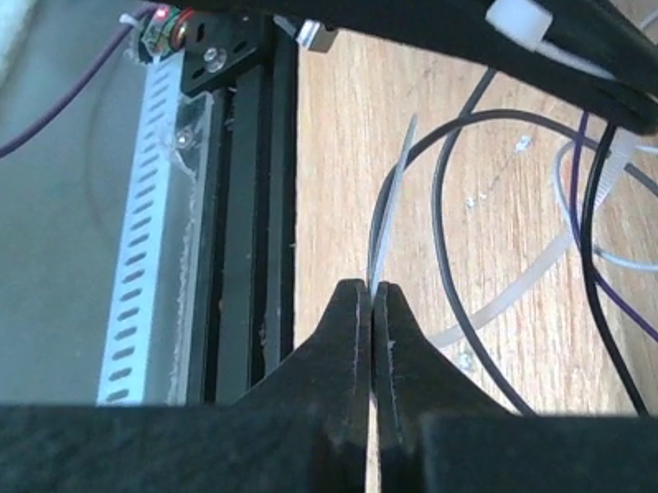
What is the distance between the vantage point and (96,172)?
1.462 feet

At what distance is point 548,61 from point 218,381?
22.1cm

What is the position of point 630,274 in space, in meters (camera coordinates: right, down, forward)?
(0.095, 0.009, 0.196)

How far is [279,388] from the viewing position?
0.283 feet

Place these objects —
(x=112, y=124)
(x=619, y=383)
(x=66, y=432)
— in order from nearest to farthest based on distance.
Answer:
(x=66, y=432), (x=619, y=383), (x=112, y=124)

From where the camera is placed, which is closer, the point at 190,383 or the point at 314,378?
the point at 314,378

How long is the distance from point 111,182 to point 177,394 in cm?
17.4

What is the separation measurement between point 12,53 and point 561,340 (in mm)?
603

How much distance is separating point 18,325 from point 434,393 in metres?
0.412

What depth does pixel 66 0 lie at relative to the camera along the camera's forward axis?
1.966 feet

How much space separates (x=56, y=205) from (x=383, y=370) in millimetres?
421

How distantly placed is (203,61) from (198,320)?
162mm

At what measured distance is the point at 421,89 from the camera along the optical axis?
0.283 meters

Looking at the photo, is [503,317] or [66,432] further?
[503,317]

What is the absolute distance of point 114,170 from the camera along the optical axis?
1.405 ft

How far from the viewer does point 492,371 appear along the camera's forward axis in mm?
214

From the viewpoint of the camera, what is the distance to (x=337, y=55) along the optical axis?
0.331 metres

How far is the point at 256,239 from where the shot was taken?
31.8 cm

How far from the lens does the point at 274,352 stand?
0.282 metres

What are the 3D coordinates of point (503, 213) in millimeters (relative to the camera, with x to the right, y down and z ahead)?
(64, -12, 234)

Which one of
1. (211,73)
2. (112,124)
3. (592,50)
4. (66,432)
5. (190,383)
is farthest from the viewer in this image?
(112,124)

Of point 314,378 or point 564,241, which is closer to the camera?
point 314,378

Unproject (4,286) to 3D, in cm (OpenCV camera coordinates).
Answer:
(-22.4, 2.7, 47.2)
